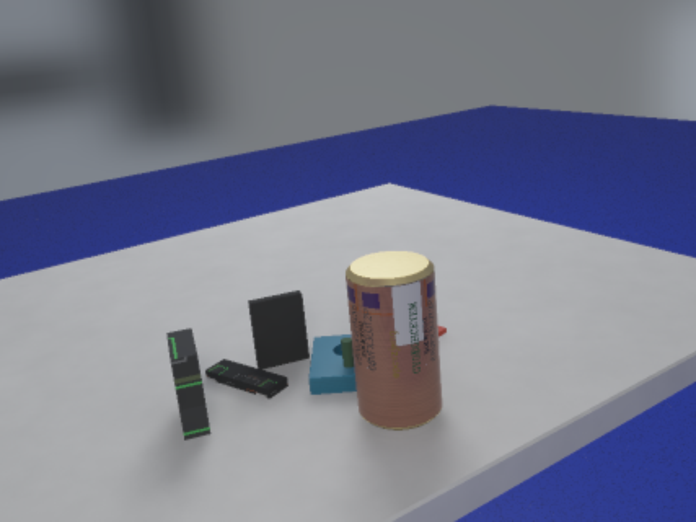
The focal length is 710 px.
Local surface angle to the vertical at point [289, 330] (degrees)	0
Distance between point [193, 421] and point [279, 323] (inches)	5.0
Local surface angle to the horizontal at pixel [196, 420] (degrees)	90
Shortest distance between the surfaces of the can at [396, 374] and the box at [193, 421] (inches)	4.5
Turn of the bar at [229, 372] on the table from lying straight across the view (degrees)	36
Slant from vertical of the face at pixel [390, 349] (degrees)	0
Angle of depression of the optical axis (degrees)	19
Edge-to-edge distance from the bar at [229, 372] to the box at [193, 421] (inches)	1.1
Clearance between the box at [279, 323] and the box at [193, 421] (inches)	2.5
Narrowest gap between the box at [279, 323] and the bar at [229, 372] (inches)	0.4
